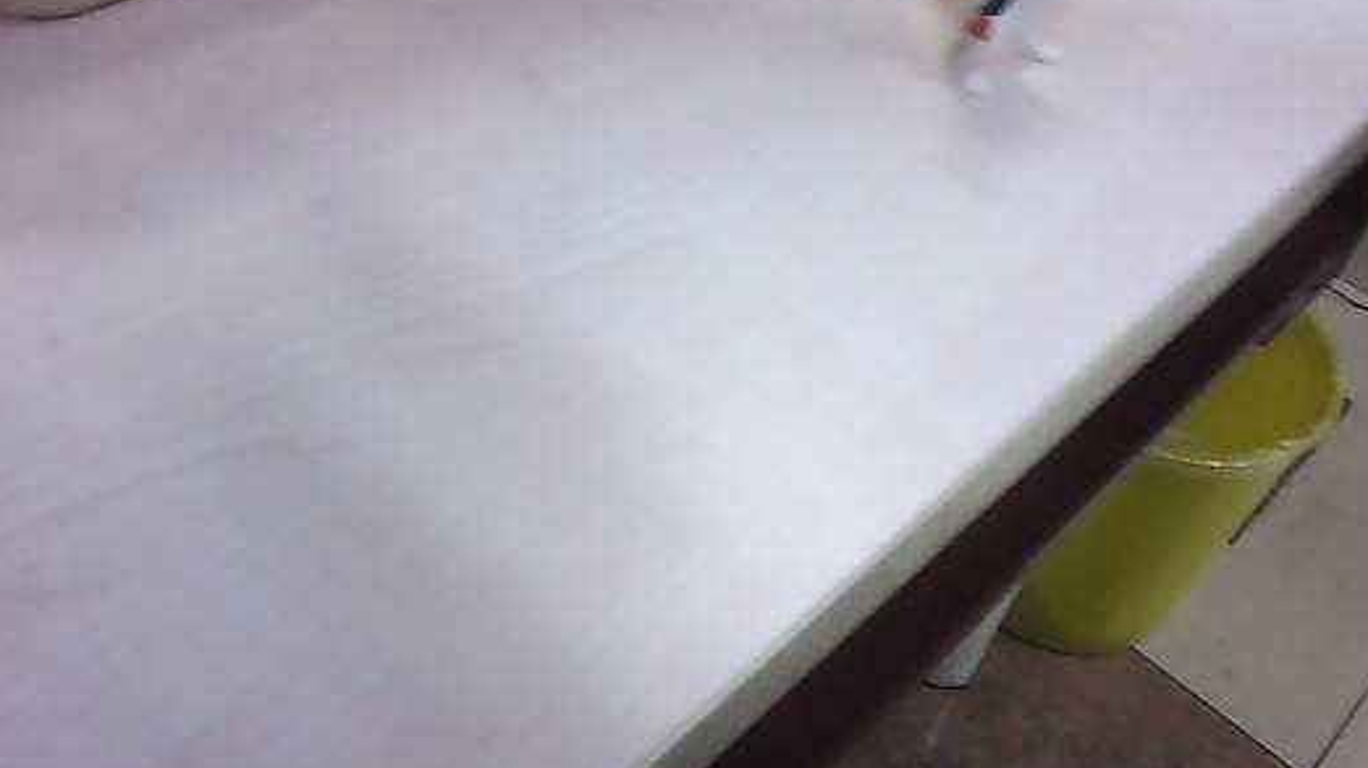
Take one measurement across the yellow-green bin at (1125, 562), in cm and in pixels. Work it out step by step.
True size ≈ 32.4 cm
Edges: (1045, 643), (1334, 354)
Size in pixels = √((1334 - 1045)² + (643 - 354)²) = 409 px
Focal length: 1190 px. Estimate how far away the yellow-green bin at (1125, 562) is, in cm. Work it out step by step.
Distance = focal length · true size / size in pixels = 1190 · 32.4 / 409 = 94.3 cm
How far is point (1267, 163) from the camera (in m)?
0.295
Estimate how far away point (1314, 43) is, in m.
0.335
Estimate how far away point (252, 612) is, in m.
0.197
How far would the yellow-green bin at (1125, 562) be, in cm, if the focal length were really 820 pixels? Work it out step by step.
Distance = focal length · true size / size in pixels = 820 · 32.4 / 409 = 65.0 cm
